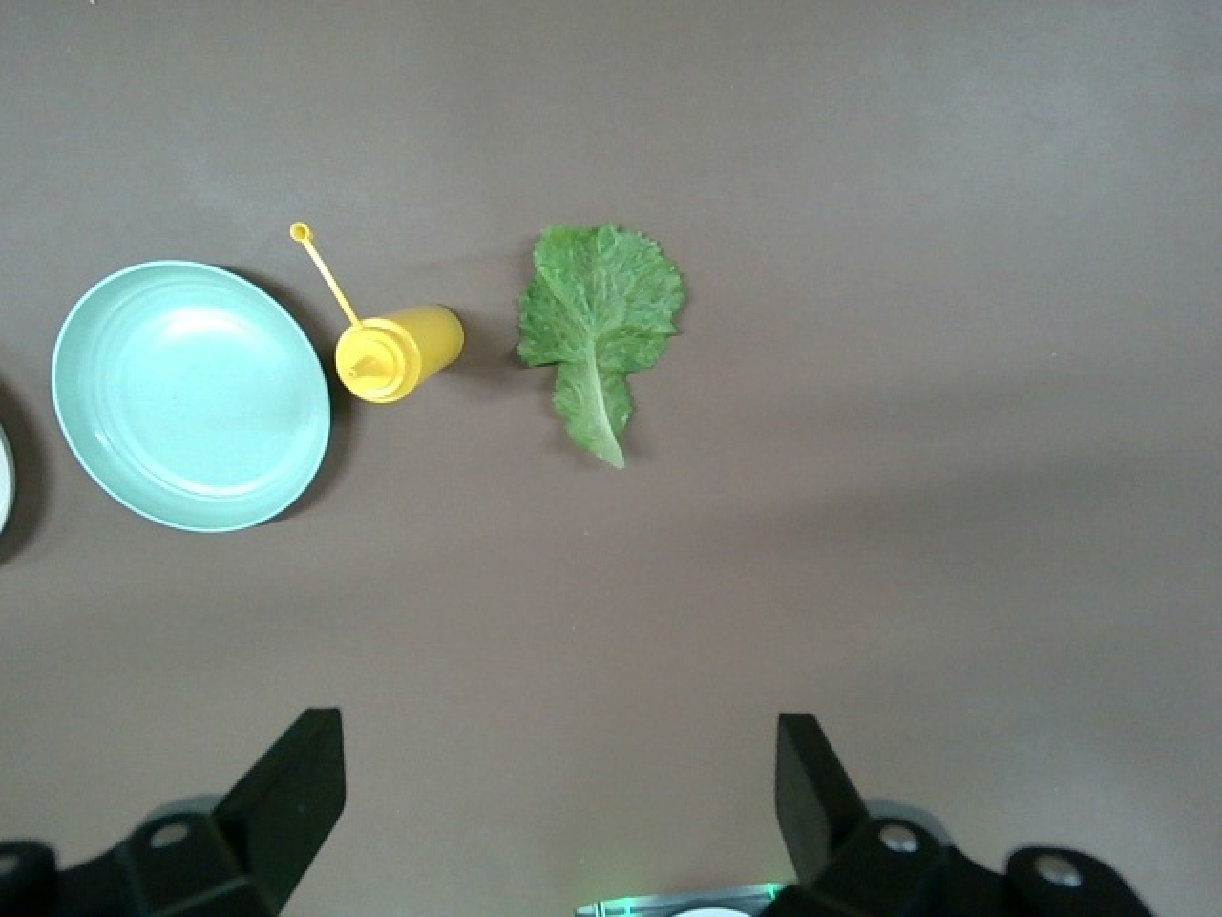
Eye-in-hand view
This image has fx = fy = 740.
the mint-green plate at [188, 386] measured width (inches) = 7.8
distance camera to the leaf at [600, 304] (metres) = 0.525
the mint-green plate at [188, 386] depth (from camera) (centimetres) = 54.7
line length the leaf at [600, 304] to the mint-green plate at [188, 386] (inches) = 12.3
